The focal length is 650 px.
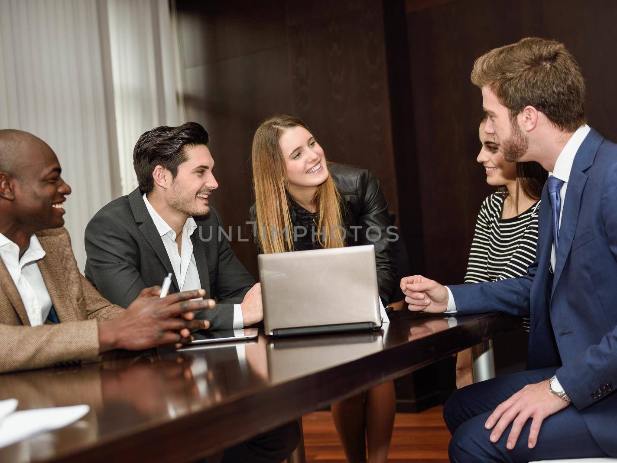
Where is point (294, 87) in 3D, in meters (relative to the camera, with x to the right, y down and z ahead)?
(-0.10, -0.99, 4.47)

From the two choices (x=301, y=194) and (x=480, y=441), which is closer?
(x=480, y=441)

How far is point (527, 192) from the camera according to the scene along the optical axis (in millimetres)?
2594

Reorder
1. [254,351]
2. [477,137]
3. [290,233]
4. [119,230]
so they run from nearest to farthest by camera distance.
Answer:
1. [254,351]
2. [119,230]
3. [290,233]
4. [477,137]

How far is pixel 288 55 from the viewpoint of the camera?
453 centimetres

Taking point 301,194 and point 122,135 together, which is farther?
point 122,135

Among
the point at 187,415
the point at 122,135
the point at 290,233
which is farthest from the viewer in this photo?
the point at 122,135

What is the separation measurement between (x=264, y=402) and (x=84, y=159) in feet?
12.6

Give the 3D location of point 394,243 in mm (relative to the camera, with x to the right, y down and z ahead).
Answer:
(403, 56, 3058)

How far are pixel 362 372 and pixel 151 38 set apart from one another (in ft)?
14.2

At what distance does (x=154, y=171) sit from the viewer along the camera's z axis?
8.35 ft

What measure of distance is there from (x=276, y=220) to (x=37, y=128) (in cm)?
226

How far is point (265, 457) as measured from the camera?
218 cm

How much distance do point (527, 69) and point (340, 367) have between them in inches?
39.9

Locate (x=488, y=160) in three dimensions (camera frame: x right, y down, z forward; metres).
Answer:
(0.75, -0.30, 2.72)

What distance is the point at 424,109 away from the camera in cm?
424

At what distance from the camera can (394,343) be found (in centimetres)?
138

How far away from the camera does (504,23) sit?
12.8 ft

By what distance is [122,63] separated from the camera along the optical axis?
4.82 m

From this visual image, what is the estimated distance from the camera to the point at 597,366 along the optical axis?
142 cm

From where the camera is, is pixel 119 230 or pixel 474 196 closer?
pixel 119 230

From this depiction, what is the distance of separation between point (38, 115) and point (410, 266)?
2612 mm

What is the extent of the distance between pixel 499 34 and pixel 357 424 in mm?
2546
